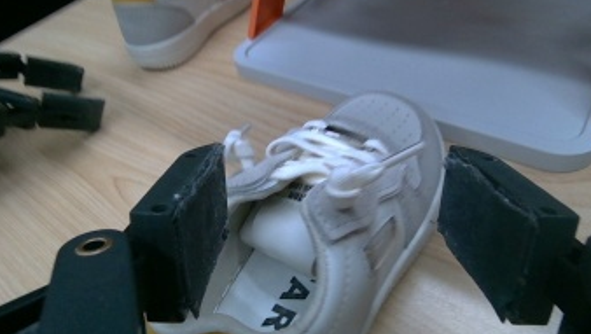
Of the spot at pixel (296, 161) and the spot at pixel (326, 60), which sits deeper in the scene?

The spot at pixel (326, 60), by depth.

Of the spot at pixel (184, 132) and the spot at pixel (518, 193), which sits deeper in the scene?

The spot at pixel (184, 132), by depth.

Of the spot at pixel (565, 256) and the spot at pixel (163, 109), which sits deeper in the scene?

The spot at pixel (163, 109), by depth.

